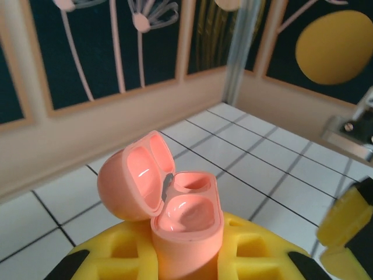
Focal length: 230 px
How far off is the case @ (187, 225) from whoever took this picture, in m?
Around 0.071 meters.
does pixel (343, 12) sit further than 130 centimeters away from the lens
No.
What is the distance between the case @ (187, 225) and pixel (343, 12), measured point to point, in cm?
Around 70.2 centimeters.
